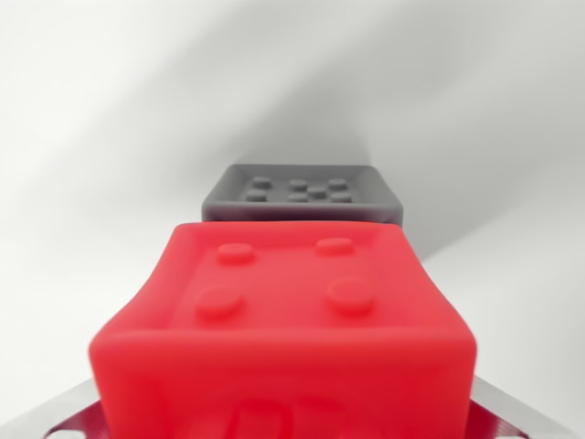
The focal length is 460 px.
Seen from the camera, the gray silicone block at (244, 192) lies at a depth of 0.141 m.
